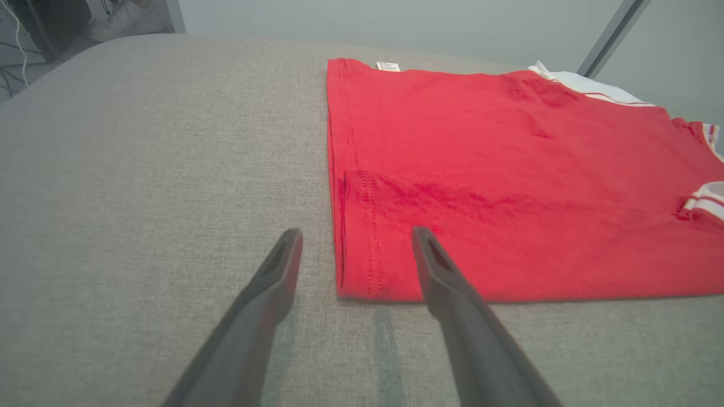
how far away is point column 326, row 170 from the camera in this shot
196 mm
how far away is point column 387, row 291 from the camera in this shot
144 mm
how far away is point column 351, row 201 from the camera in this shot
171 mm
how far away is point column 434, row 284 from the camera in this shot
81 mm
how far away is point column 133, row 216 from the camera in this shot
158 mm
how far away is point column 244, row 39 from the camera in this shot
319 mm
